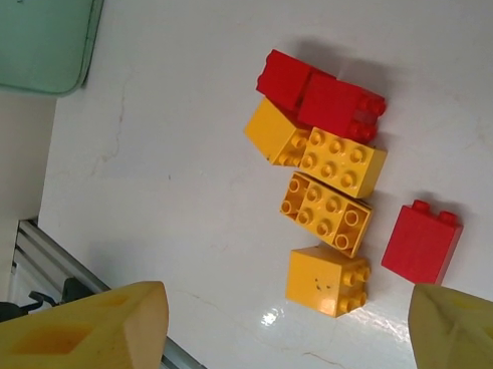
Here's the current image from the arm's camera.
<question>Relative to the hand, does the red lego at (422, 244) fall on the left or right?
A. left
B. right</question>
<answer>B</answer>
<question>How much approach distance remains between the fingertips and the small yellow brick at (343, 163)?
A. 0.06 m
B. 0.10 m
C. 0.15 m</question>
<answer>C</answer>
<question>Still short of the red lego at (422, 244) after the jaws advance 0.17 m straight ahead?
A. Yes
B. No</question>
<answer>B</answer>
<question>Left/right offset of the small yellow brick at (343, 163) with respect to the end effector?
A. right 0.03 m
B. left 0.03 m</question>
<answer>A</answer>
